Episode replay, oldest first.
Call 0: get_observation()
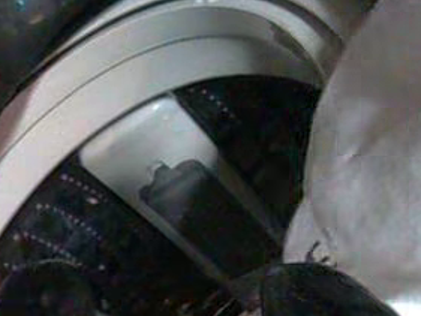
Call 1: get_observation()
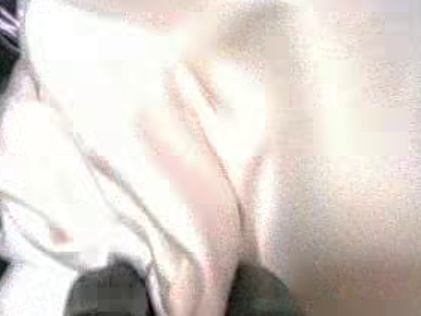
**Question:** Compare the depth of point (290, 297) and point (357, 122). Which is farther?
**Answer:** point (357, 122)

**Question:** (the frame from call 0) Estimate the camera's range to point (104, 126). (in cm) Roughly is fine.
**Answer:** 50

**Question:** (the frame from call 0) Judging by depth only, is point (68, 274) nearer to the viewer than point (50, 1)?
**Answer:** yes

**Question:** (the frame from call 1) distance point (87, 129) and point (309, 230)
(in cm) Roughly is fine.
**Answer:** 4

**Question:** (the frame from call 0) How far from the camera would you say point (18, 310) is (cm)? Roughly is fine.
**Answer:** 7

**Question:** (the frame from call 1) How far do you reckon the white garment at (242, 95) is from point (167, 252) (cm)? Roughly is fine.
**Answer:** 3

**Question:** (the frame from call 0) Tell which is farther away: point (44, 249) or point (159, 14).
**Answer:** point (44, 249)

